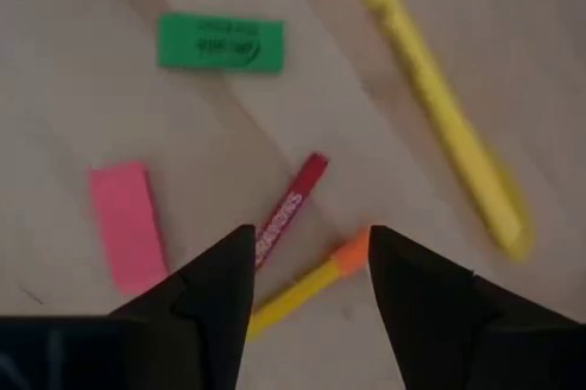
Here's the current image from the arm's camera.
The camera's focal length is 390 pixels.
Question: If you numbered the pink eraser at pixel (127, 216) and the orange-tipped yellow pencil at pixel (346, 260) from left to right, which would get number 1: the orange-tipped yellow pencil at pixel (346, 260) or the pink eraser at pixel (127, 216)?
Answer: the pink eraser

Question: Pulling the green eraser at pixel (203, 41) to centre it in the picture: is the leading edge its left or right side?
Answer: right

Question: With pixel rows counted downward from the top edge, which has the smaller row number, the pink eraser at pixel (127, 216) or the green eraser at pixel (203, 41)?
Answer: the green eraser

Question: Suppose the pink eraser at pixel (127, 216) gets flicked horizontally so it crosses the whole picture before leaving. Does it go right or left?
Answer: right

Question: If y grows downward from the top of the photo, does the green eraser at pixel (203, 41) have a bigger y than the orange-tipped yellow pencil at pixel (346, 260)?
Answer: no

